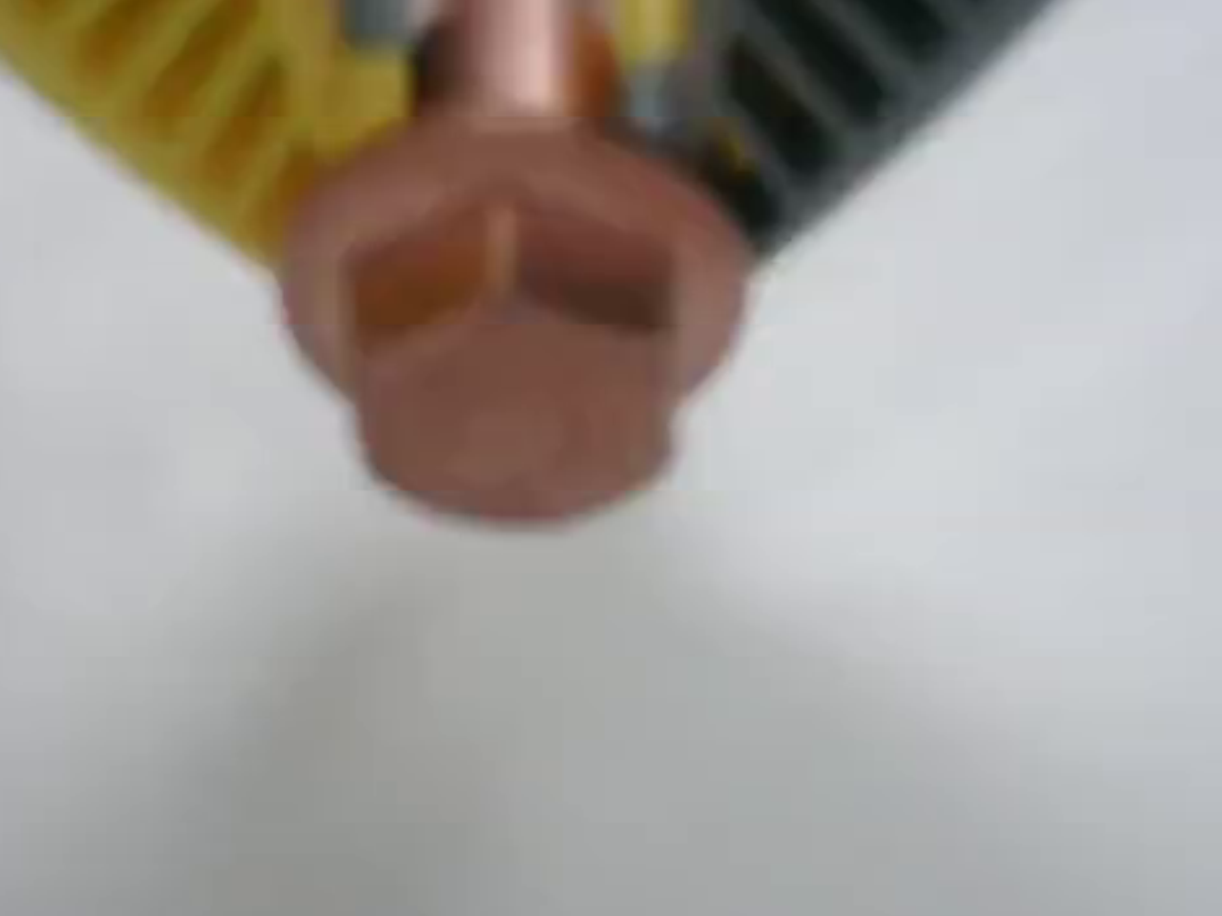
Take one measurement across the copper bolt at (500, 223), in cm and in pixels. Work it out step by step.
Physical size ≈ 2.6 cm
Endpoints: (372, 150), (725, 352)
Size in pixels = √((725 - 372)² + (352 - 150)²) = 407 px
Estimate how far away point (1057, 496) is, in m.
0.14
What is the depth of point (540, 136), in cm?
6.5
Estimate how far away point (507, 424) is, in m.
0.07
